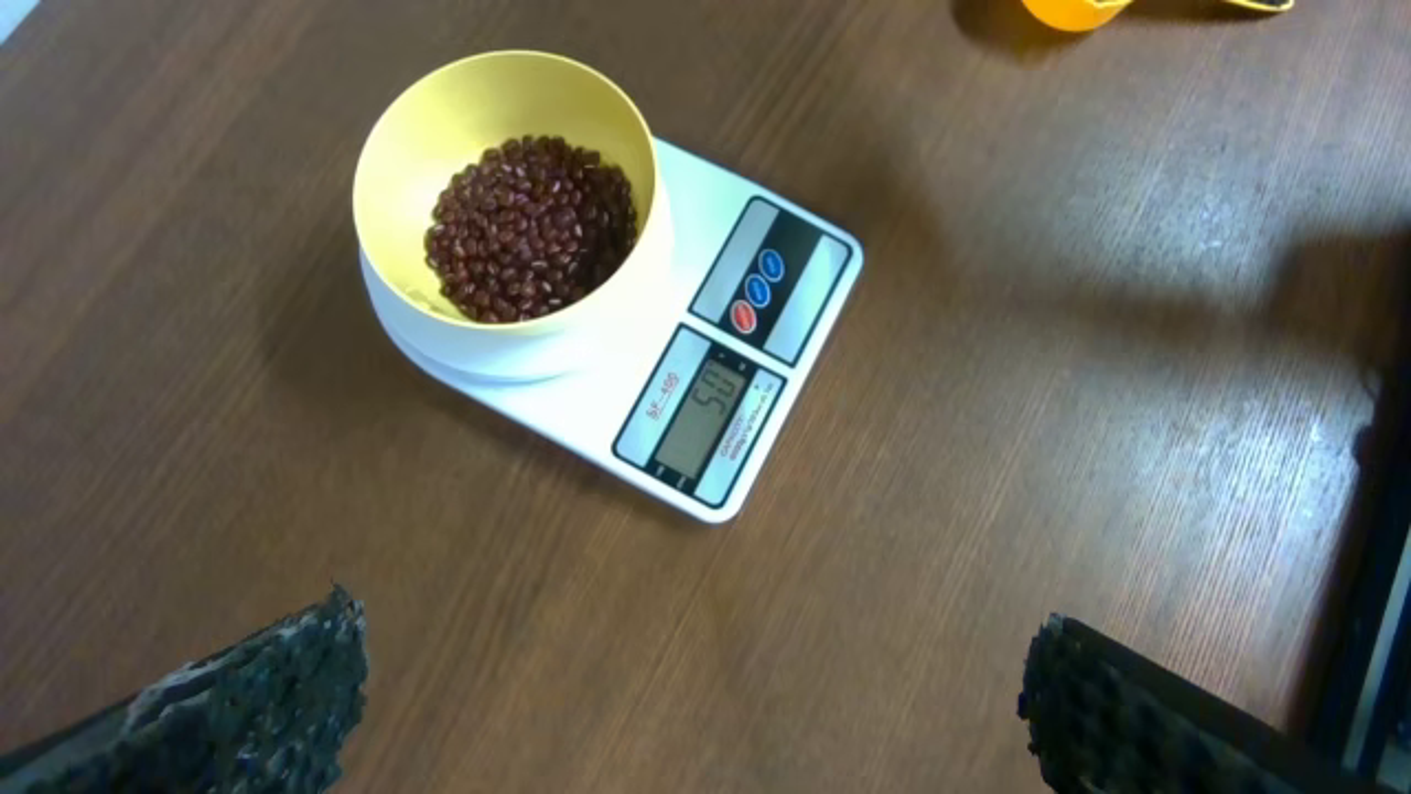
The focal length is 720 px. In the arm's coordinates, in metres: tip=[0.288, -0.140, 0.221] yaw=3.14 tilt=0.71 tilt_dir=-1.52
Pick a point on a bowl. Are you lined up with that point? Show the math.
Bowl: pixel (497, 98)
Where the gripper would land, going straight down: (729, 607)
Offset right in the picture ≈ -0.098 m
Offset up in the picture ≈ 0.212 m
Picture right, in the arm's axes = (cos(yaw), sin(yaw)) = (cos(3.14), sin(3.14)) = (-1.000, 0.002)
Picture up, in the arm's axes = (-sin(yaw), cos(yaw)) = (-0.002, -1.000)
Move = offset right · picture right + offset up · picture up = -0.098 · (-1.000, 0.002) + 0.212 · (-0.002, -1.000) = (0.098, -0.212) m
Goal = tip + move = (0.288, -0.140) + (0.098, -0.212) = (0.386, -0.352) m
Distance to move = √(0.098² + (-0.212)²) = 0.234 m
Lined up (within 0.02 m)? 0.234 ≥ 0.02, so no
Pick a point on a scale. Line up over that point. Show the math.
Scale: pixel (669, 411)
Where the gripper would land, going straight down: (729, 607)
Offset right in the picture ≈ -0.026 m
Offset up in the picture ≈ 0.085 m
Picture right, in the arm's axes = (cos(yaw), sin(yaw)) = (cos(3.14), sin(3.14)) = (-1.000, 0.002)
Picture up, in the arm's axes = (-sin(yaw), cos(yaw)) = (-0.002, -1.000)
Move = offset right · picture right + offset up · picture up = -0.026 · (-1.000, 0.002) + 0.085 · (-0.002, -1.000) = (0.026, -0.085) m
Goal = tip + move = (0.288, -0.140) + (0.026, -0.085) = (0.314, -0.225) m
Distance to move = √(0.026² + (-0.085)²) = 0.089 m
Lined up to begin with (within 0.02 m)? 0.089 ≥ 0.02, so no
